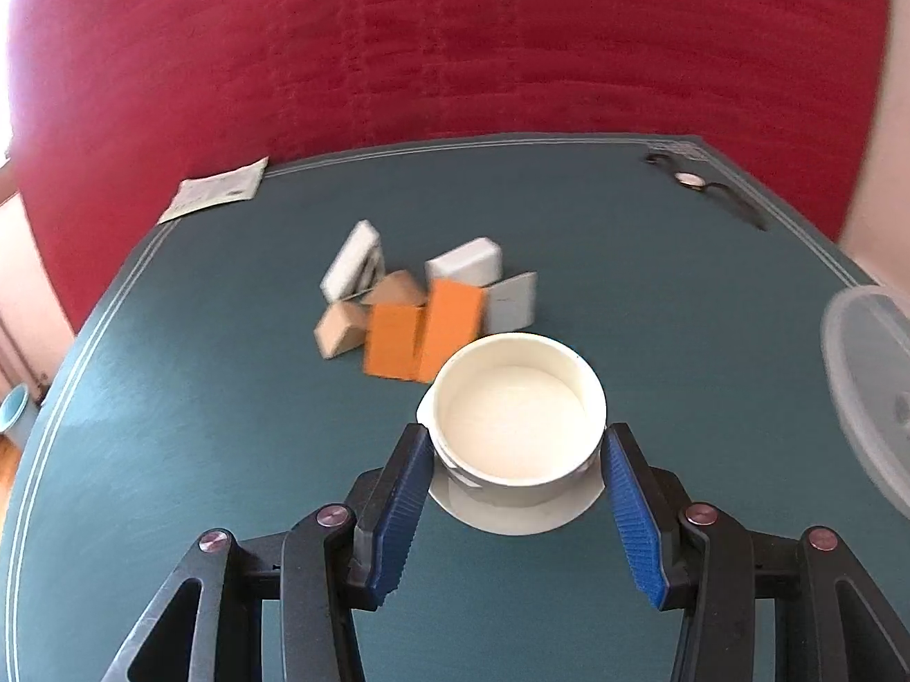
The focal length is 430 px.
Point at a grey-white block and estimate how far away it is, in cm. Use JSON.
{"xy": [508, 302], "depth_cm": 24.4}
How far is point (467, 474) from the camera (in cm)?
10.6
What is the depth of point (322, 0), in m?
0.37
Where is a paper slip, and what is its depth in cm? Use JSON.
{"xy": [239, 184], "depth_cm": 43.2}
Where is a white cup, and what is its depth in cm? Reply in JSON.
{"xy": [512, 411], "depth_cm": 12.8}
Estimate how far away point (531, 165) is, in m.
0.46
